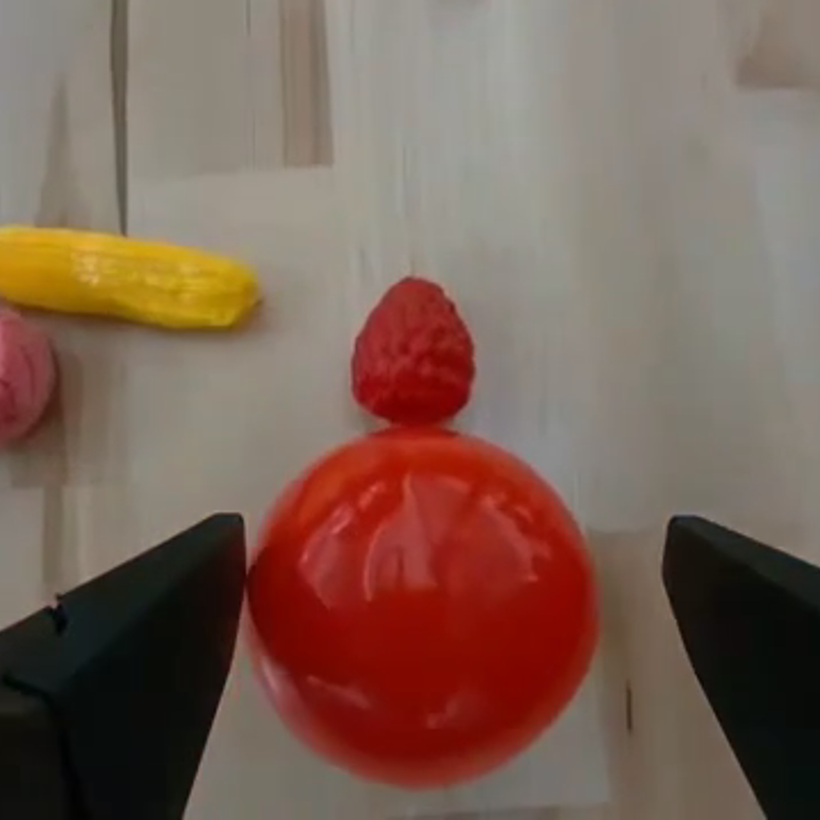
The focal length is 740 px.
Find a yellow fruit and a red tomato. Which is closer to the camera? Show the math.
Yellow fruit: pixel (74, 272), depth ≈ 14.0 cm
Red tomato: pixel (422, 604), depth ≈ 9.7 cm
Depths: 9.7 < 14.0
Closer: red tomato
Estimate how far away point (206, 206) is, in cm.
15.4
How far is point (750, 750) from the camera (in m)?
0.086
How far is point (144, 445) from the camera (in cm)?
14.4
